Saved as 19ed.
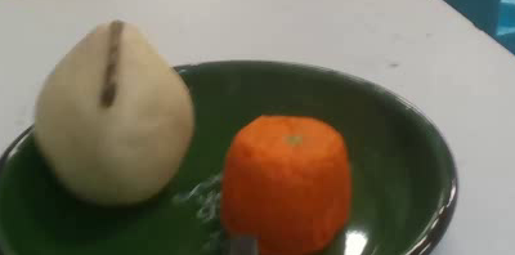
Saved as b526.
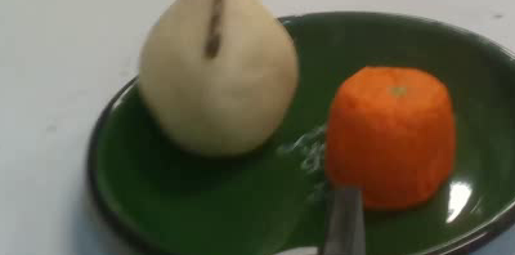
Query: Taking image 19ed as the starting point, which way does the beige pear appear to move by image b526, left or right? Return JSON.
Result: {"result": "right"}
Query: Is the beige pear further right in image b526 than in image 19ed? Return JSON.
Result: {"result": "yes"}
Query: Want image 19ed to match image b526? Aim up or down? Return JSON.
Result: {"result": "down"}
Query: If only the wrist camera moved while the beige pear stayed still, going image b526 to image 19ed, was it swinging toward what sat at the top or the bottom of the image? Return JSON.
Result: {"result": "the top"}
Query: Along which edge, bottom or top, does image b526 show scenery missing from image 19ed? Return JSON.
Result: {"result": "bottom"}
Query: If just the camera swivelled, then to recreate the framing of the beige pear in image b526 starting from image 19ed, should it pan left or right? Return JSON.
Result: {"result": "left"}
